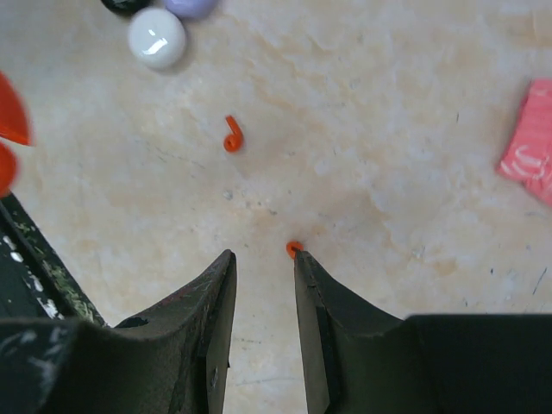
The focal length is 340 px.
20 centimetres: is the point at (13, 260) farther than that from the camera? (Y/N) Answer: Y
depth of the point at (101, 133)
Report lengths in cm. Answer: around 31 centimetres
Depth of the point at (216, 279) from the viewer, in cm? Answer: around 11 centimetres
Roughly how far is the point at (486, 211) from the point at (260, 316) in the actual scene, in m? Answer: around 0.21 metres
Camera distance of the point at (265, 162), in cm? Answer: around 30 centimetres
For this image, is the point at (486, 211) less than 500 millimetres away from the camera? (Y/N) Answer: Y
